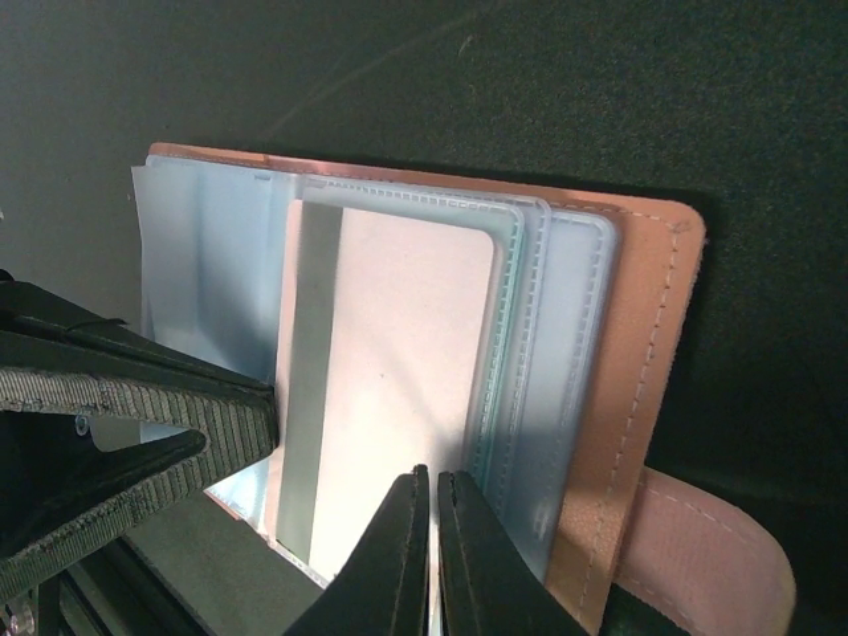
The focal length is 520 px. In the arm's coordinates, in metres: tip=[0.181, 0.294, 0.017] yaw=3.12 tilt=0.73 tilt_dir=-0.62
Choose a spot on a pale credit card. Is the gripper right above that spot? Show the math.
Pale credit card: pixel (398, 384)
Going straight down, the gripper lands at: (437, 498)
Error right in the picture ≈ -0.011 m
Error up in the picture ≈ 0.020 m
Picture right, in the arm's axes = (cos(yaw), sin(yaw)) = (cos(3.12), sin(3.12)) = (-1.000, 0.022)
Picture up, in the arm's axes = (-sin(yaw), cos(yaw)) = (-0.022, -1.000)
Move = error right · picture right + error up · picture up = -0.011 · (-1.000, 0.022) + 0.020 · (-0.022, -1.000) = (0.011, -0.020) m
New position = tip + move = (0.181, 0.294) + (0.011, -0.020) = (0.192, 0.274) m
Length of the move = √(0.011² + (-0.020)²) = 0.023 m
Lined up (within 0.02 m)? 0.023 ≥ 0.02, so no
